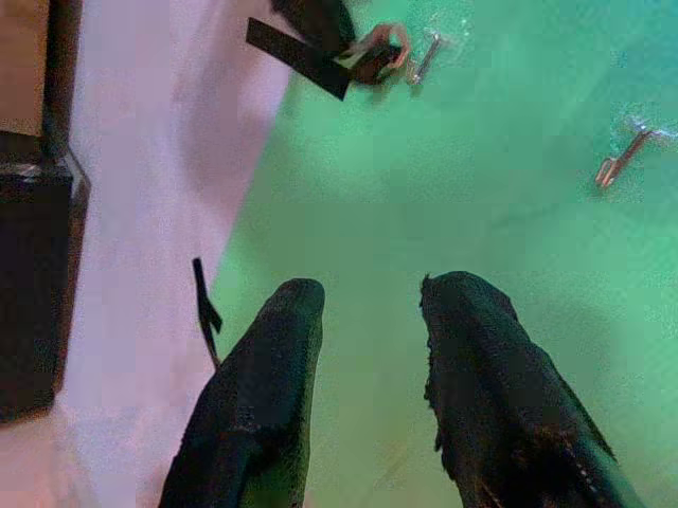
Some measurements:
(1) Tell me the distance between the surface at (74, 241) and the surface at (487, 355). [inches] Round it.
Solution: Somewhere around 29 inches.
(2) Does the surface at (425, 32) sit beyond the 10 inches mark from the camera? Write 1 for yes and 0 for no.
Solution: 0
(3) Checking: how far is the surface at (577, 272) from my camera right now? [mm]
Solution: It's 176 millimetres away.
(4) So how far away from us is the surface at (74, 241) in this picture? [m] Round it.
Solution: About 0.66 metres.
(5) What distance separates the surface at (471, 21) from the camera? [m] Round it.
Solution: Estimated at 0.20 metres.
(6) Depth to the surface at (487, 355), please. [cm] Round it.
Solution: It's roughly 7 centimetres from the lens.
